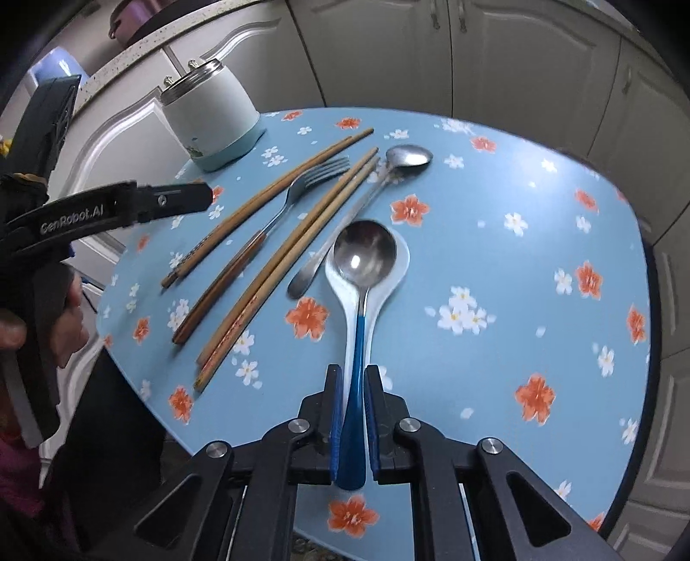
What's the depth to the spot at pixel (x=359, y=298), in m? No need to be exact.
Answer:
Roughly 0.16 m.
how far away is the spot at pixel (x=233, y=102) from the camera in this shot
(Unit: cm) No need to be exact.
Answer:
Roughly 21 cm.
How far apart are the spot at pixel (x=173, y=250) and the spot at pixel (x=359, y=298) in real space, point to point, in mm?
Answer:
Roughly 213 mm.
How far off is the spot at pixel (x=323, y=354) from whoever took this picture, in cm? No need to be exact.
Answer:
Roughly 16 cm.
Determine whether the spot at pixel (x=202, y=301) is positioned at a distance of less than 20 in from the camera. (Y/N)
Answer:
Y.
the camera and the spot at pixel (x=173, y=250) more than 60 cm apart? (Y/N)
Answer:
N.
